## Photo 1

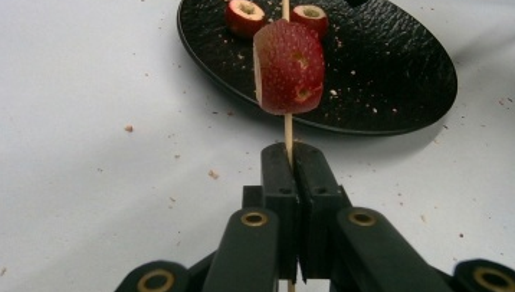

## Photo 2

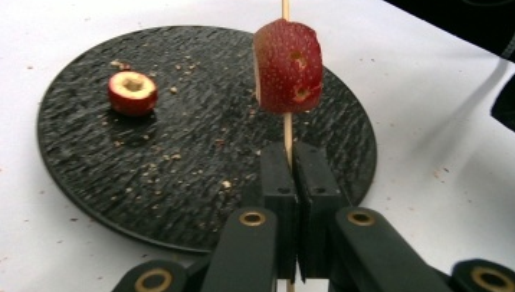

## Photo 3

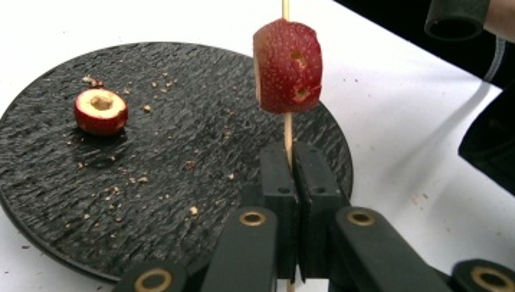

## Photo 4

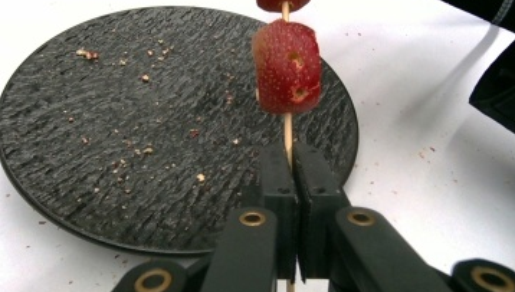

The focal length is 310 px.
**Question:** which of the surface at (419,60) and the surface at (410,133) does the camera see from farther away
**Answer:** the surface at (419,60)

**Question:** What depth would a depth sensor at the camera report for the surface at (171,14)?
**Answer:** 0.252 metres

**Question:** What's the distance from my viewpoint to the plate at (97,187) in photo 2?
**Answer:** 0.149 metres

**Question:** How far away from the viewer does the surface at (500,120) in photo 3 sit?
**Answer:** 0.172 metres

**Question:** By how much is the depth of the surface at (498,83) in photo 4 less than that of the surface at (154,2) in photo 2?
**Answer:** 0.141 metres

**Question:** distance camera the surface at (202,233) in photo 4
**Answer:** 0.140 metres

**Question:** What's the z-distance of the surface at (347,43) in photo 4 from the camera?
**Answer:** 0.310 metres

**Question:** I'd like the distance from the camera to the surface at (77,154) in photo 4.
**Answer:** 0.162 metres

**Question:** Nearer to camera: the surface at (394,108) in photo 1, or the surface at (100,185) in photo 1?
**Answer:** the surface at (100,185) in photo 1

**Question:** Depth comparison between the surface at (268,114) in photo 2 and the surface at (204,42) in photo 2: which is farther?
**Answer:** the surface at (204,42) in photo 2

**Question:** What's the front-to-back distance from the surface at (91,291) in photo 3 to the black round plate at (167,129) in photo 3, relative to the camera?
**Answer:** 0.071 metres

